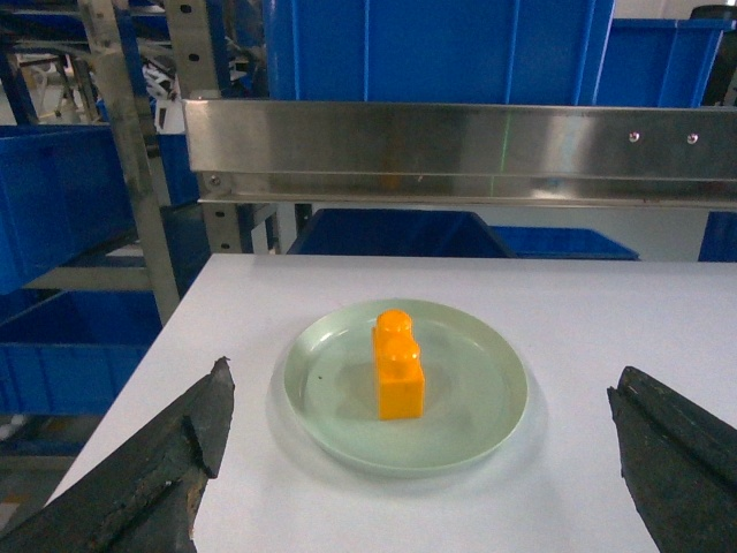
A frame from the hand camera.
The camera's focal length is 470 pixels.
- Looking down the gripper's axis, how far ahead of the tips is the green plate located at <475, 373>?
- I'd say 207 mm.
- how far forward along the approach axis is the orange-yellow block located at <400, 377> relative to the finger tips
- 163 mm from the fingertips.
- Do we move right or left to line up with the green plate located at <475, 373>?
- Right for the green plate located at <475, 373>.
